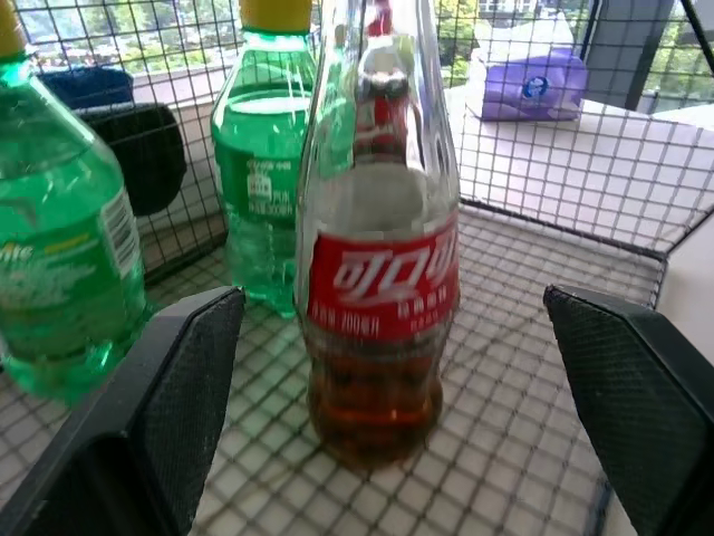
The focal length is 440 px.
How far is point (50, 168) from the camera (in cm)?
13.6
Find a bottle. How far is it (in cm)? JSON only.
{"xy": [377, 256], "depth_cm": 11.6}
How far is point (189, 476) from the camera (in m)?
0.070
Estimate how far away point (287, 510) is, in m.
0.160
